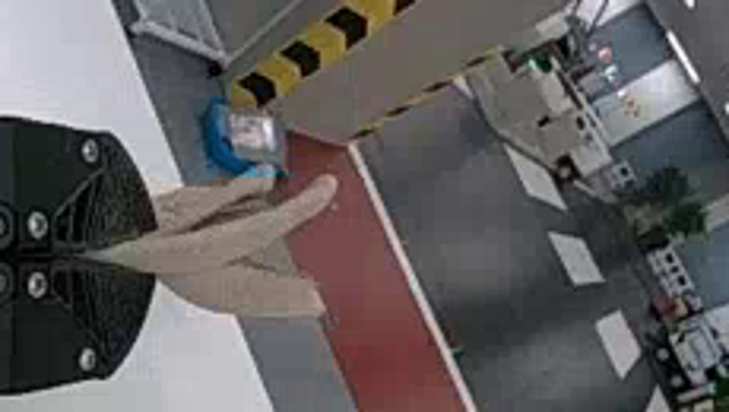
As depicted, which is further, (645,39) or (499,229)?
(645,39)

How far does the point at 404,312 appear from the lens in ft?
9.38

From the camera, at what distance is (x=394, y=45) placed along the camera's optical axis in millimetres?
2385

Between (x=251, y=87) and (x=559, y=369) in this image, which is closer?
(x=251, y=87)

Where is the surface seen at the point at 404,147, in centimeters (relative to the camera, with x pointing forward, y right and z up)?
(396.1, 23.2, 32.9)

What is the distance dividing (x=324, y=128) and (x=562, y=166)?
633.0cm

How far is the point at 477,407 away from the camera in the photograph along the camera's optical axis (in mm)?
3010

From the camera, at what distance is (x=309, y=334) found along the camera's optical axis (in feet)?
7.17

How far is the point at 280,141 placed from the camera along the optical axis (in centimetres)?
221.0

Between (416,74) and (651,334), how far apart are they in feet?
25.53

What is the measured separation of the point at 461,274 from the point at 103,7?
335.6cm

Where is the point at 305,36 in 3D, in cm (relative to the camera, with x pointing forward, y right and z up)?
(223.7, -18.3, 53.6)

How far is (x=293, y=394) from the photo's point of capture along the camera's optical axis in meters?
1.98

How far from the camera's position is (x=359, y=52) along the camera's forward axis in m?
2.33

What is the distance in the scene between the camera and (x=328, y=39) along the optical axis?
2.23 metres

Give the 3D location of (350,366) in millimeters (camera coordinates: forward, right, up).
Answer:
(2295, -45, -541)

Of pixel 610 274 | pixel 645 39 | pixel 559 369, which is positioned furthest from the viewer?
pixel 645 39

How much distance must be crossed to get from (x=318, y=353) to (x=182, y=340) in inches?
71.36

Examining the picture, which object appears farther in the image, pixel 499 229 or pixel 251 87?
pixel 499 229

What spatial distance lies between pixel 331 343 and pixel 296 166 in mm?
725

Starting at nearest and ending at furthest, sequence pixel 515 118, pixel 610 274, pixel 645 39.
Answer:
1. pixel 515 118
2. pixel 610 274
3. pixel 645 39

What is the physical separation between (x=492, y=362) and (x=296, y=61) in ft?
6.44

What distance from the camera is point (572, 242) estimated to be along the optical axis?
24.142 feet
